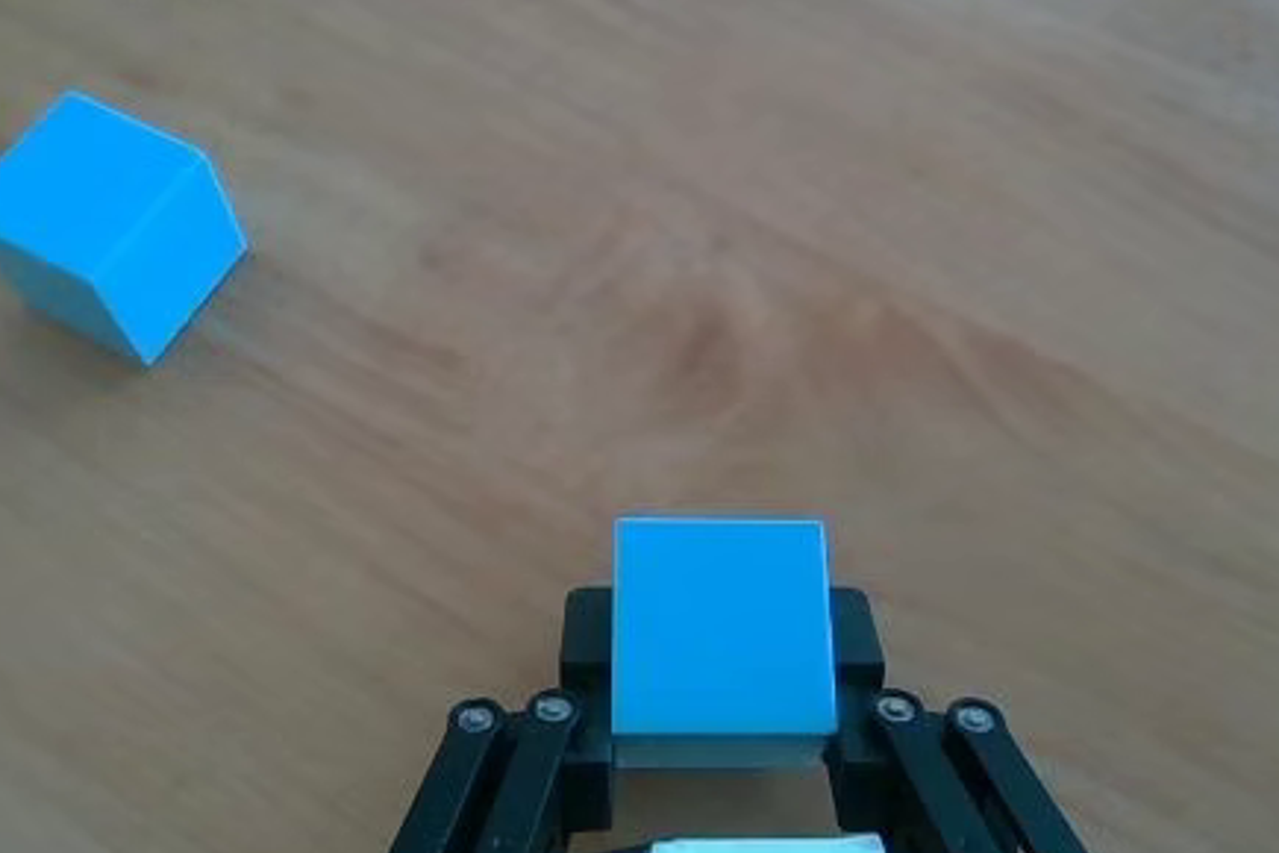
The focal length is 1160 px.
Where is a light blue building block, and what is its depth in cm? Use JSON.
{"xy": [107, 222], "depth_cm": 19.1}
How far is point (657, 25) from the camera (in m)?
0.261
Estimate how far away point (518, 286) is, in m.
0.224
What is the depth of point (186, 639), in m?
0.187
